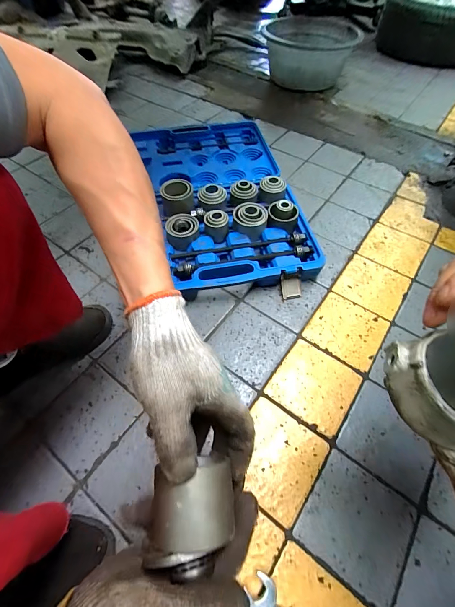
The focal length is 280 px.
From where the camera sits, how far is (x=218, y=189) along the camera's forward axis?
77.5cm

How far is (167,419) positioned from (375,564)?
43.9 centimetres

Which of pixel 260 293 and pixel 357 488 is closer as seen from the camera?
pixel 357 488

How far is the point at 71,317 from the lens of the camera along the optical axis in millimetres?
462

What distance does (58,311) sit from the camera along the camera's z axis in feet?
1.459

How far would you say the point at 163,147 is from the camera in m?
0.992

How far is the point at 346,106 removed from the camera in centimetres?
115.5

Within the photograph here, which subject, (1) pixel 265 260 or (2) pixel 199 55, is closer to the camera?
(1) pixel 265 260

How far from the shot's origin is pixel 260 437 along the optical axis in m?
0.512

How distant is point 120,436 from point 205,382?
1.227ft

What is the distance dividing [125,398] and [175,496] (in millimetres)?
366

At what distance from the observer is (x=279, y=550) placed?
426 millimetres

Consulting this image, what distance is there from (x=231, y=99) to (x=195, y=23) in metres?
0.624

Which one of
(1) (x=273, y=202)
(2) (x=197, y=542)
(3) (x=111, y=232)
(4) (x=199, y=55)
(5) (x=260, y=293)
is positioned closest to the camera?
(2) (x=197, y=542)

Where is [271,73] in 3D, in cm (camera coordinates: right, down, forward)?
(19.8, -102.5, 127.0)

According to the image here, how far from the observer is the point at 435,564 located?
0.415 metres

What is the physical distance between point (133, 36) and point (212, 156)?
118.4 centimetres

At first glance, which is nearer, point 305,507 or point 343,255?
point 305,507

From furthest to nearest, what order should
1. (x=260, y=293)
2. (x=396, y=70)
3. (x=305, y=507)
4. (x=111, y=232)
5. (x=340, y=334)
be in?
(x=396, y=70) > (x=260, y=293) > (x=340, y=334) > (x=305, y=507) > (x=111, y=232)

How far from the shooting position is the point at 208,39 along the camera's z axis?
1.535 m

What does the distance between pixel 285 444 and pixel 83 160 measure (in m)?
0.509

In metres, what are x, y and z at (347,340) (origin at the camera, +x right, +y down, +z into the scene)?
(0.258, 0.079, 0.613)

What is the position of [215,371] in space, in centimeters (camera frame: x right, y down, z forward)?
(-1.0, 5.7, 24.0)
